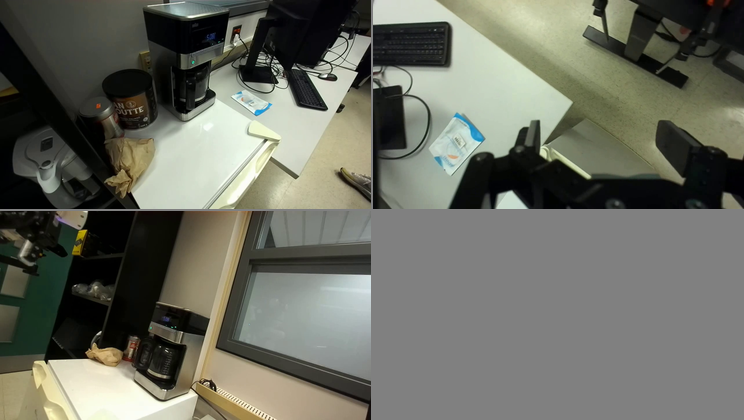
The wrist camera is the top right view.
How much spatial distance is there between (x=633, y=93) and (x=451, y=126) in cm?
111.4

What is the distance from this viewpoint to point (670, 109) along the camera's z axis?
1.349 meters

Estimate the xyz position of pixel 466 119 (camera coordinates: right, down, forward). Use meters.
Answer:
(-0.306, 0.050, 0.710)

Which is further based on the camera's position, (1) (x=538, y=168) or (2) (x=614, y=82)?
(2) (x=614, y=82)

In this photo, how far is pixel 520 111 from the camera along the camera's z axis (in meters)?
0.675

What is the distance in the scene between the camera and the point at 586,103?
1498 millimetres

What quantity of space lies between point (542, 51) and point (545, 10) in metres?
0.313

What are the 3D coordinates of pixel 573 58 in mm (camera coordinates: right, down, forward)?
(108, -339, 1538)

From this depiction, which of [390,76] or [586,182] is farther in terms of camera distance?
[390,76]

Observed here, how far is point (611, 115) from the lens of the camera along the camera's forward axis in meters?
1.448

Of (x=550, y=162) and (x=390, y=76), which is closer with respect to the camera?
(x=550, y=162)

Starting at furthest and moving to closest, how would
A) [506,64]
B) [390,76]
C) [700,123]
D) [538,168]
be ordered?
[700,123]
[390,76]
[506,64]
[538,168]

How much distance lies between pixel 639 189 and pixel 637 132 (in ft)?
4.601

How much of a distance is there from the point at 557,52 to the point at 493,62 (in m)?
0.932

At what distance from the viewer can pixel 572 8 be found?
5.093 feet

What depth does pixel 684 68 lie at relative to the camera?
1335mm

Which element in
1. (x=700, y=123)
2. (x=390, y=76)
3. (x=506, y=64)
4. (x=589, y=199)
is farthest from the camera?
(x=700, y=123)

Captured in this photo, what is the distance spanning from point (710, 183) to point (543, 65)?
155.9 cm

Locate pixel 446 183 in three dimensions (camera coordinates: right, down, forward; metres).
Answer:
(-0.390, 0.271, 0.737)

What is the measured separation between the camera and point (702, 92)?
1303 millimetres

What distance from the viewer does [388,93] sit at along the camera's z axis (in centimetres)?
78.9

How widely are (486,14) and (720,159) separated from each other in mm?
1926

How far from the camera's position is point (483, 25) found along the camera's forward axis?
1.747m
